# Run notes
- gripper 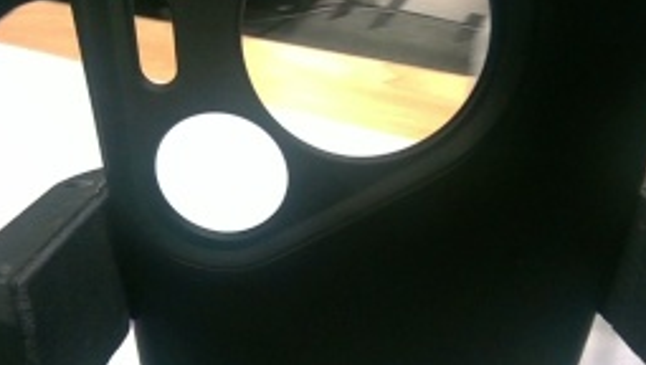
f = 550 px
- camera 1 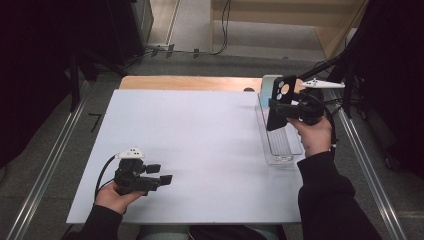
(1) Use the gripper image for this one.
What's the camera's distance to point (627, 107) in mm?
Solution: 75 mm
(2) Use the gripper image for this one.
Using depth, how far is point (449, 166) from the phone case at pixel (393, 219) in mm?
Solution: 11 mm
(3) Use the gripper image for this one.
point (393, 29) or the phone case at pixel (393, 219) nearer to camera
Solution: the phone case at pixel (393, 219)
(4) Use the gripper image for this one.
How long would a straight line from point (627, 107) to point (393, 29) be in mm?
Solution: 1669 mm
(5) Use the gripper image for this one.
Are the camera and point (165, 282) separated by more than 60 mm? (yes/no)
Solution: yes
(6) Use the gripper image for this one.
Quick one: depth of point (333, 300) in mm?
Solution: 85 mm
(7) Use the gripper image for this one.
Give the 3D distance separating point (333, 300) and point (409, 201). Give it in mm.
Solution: 20 mm
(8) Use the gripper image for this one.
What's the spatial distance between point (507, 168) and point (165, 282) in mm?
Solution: 54 mm
